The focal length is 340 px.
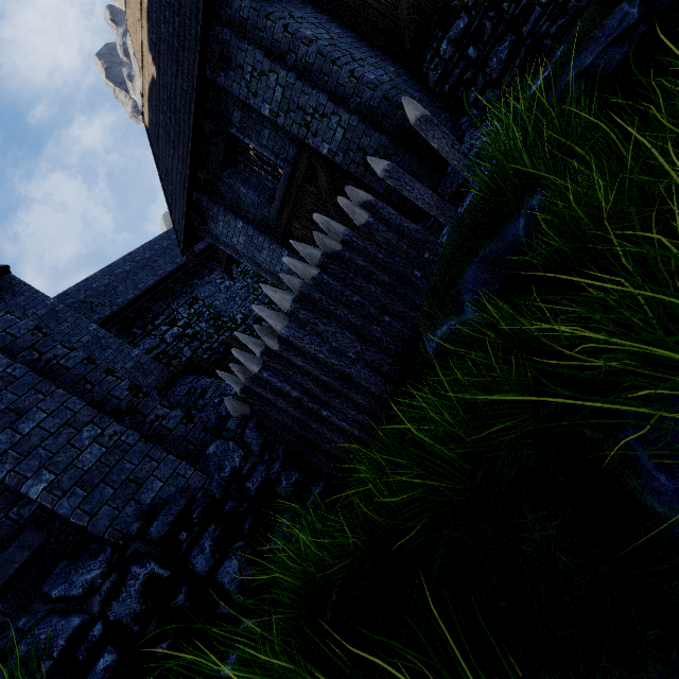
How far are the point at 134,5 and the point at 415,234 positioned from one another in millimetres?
17357

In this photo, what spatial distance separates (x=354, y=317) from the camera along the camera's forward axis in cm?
427

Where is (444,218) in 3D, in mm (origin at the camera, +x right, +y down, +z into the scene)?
(1499, -1743, 4871)

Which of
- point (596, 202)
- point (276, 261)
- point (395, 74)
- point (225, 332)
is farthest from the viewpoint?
point (225, 332)

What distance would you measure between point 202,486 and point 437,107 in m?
8.59

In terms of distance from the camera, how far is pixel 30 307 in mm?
10133

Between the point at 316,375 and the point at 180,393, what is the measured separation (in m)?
7.43

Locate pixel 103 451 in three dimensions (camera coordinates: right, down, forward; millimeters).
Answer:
(-2656, 1260, 3820)

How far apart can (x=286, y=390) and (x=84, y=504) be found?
2.42 meters

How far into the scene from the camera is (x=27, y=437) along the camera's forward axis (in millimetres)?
3615

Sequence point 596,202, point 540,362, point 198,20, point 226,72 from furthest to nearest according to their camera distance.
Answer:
1. point 226,72
2. point 198,20
3. point 596,202
4. point 540,362

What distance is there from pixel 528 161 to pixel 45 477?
5543 millimetres

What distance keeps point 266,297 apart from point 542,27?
62.4 feet

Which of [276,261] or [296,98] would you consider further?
[276,261]

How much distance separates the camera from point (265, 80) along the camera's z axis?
695 centimetres

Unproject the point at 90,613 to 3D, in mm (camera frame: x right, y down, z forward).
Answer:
(-2194, 2419, 2994)

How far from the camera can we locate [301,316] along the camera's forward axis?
416 centimetres

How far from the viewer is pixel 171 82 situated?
8.21m

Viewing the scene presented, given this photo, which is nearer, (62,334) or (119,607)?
(119,607)

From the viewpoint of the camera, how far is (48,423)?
376cm

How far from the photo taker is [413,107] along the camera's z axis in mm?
4621

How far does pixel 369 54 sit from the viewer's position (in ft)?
25.4

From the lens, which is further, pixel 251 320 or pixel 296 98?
pixel 251 320
